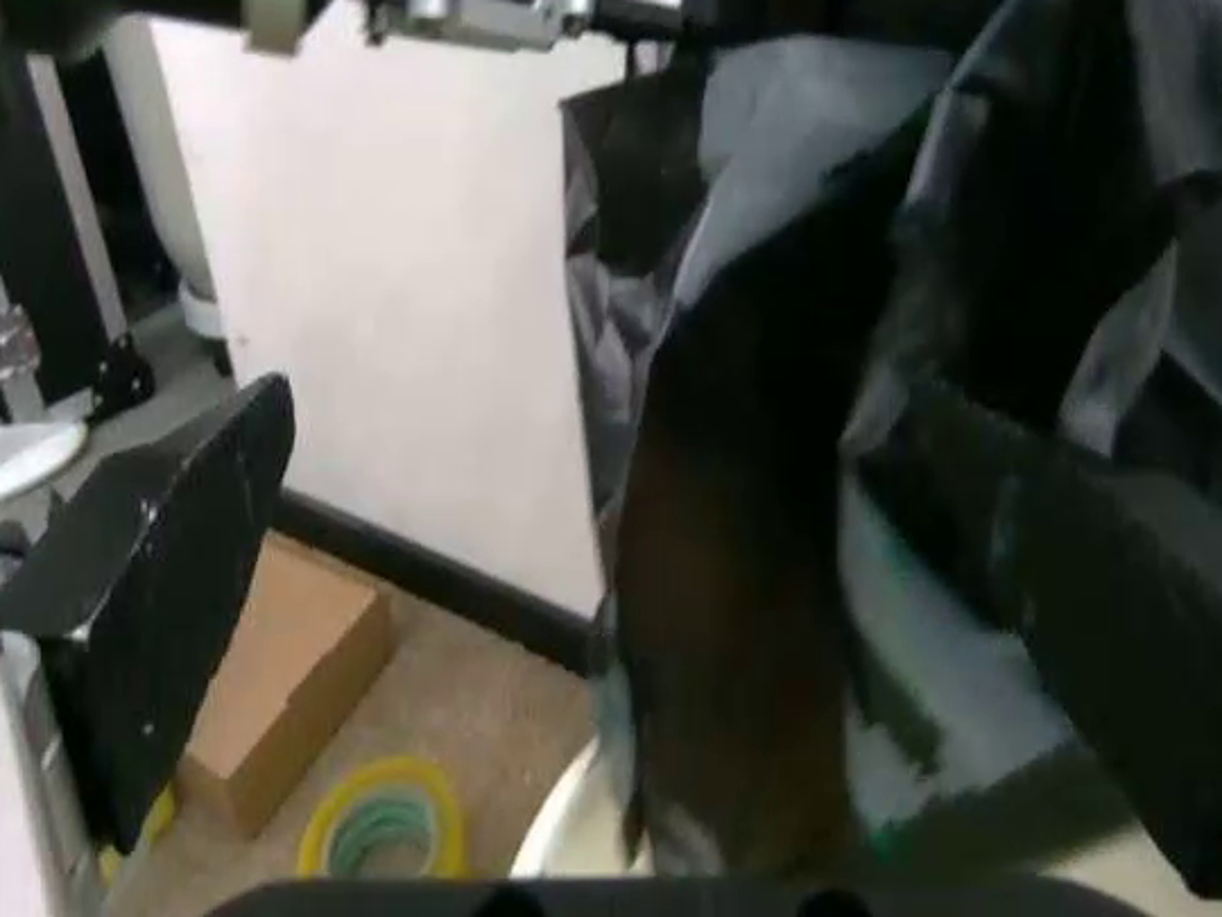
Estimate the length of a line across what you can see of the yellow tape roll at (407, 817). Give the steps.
Real size ≈ 11.6 cm
Edge pixels: (313, 817), (462, 817)
Size in pixels = 462 - 313 = 149 px
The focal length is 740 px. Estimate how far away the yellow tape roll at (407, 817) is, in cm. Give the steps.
Distance from the camera = focal length · real size / size in pixels = 740 · 11.6 / 149 = 57.6 cm
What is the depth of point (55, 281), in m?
1.08
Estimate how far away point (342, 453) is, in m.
0.77
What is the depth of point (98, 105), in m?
1.28
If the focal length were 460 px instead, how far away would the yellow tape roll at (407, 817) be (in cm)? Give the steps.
Distance from the camera = focal length · real size / size in pixels = 460 · 11.6 / 149 = 35.8 cm
